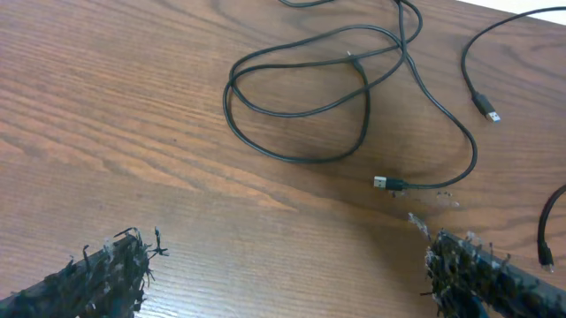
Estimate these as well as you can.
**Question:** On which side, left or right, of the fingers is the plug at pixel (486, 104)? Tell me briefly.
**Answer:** Right, as far as I can tell.

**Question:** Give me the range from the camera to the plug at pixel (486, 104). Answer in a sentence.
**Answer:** The depth is 35.8 centimeters.

